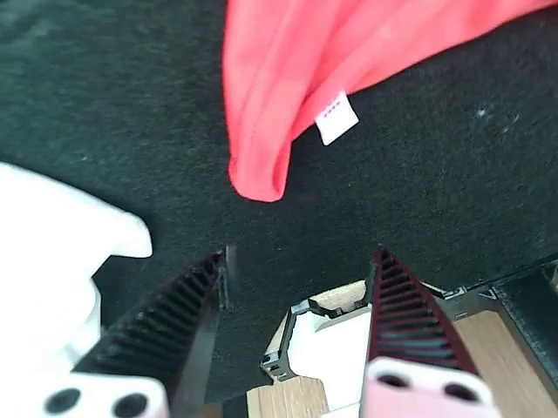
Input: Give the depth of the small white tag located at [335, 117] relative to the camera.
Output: 16.6 cm
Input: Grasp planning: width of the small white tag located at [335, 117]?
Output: 1.6 cm
